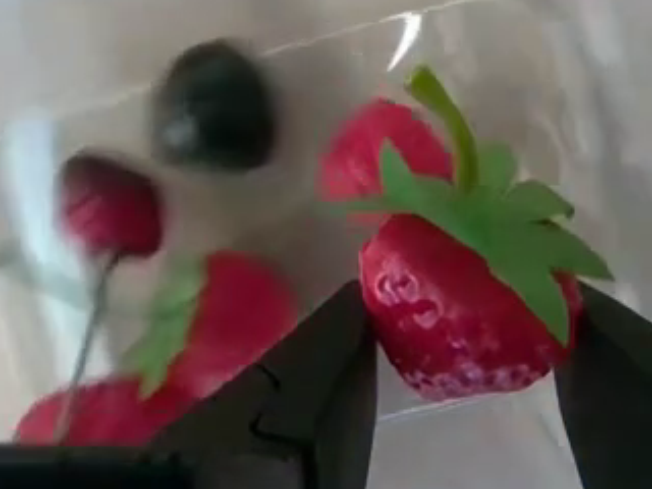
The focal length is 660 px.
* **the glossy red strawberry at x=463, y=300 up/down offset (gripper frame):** 1.4 cm up.
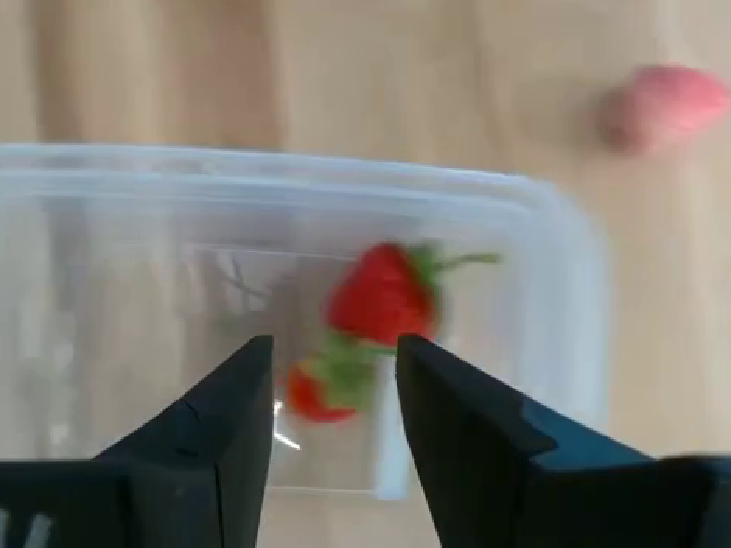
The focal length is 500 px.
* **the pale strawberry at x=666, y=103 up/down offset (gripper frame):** 5.1 cm up.
